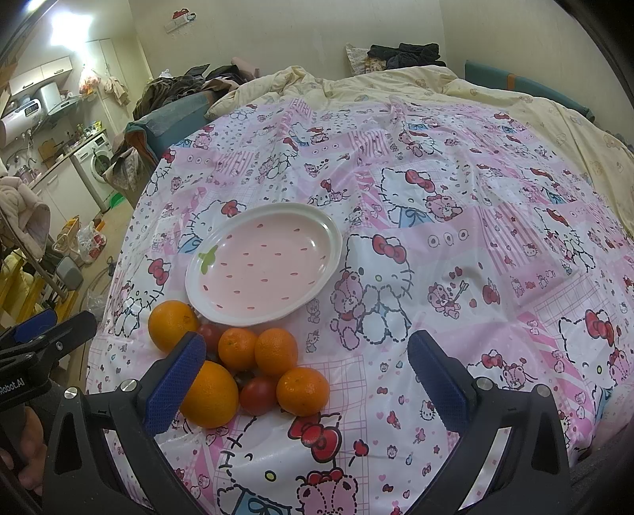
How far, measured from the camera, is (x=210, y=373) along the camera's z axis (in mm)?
179

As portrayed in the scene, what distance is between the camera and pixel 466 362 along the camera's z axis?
174mm

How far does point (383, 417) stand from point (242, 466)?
11.4 centimetres

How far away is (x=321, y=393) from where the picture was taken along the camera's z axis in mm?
170

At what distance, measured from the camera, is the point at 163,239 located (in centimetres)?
35.4

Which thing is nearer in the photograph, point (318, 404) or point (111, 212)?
point (318, 404)

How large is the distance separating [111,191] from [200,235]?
8.787 ft

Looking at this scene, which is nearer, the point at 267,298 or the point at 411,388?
the point at 411,388

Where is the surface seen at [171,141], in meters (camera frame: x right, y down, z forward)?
(-0.353, -0.320, 0.507)

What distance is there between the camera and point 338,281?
0.855 feet

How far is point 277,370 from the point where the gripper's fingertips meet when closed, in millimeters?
86

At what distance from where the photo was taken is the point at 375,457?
129mm

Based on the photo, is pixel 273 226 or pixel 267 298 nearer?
pixel 267 298

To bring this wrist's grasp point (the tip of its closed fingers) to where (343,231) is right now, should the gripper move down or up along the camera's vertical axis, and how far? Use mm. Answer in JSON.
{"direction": "up", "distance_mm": 78}

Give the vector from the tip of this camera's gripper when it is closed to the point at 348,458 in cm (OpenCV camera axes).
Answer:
(2.9, 10.2, 0.3)

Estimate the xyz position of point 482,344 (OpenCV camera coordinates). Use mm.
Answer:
(167, 76, 180)

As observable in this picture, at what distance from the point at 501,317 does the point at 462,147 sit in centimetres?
35.7

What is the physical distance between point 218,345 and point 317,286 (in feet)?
0.370

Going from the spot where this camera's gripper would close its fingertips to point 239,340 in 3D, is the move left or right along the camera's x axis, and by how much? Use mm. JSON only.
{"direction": "left", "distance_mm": 63}

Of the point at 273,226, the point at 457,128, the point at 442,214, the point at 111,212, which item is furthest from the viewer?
the point at 111,212

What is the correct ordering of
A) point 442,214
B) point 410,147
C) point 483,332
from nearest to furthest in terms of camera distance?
1. point 483,332
2. point 442,214
3. point 410,147

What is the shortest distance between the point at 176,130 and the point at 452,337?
0.739m

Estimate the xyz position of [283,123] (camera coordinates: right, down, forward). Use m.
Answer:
(-0.058, -0.345, 0.527)

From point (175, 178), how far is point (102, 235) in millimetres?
1676

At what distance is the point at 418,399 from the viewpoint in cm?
15.6

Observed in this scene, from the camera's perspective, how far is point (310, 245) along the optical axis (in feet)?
1.032

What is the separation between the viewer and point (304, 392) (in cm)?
16.8
